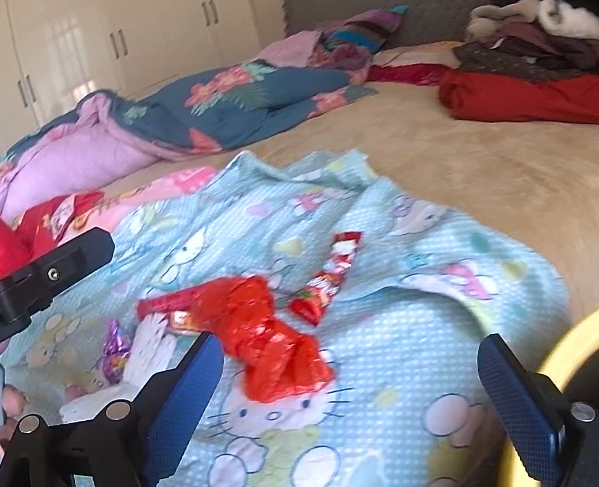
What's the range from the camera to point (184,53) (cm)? Maybe 249.9 centimeters.
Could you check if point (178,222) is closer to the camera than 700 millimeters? yes
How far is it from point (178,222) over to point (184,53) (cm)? Close to 262.1 centimeters.
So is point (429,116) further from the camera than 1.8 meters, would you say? no
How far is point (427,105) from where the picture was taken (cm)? 82.9 centimeters from the camera.
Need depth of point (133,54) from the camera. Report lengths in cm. About 226.0 centimeters.
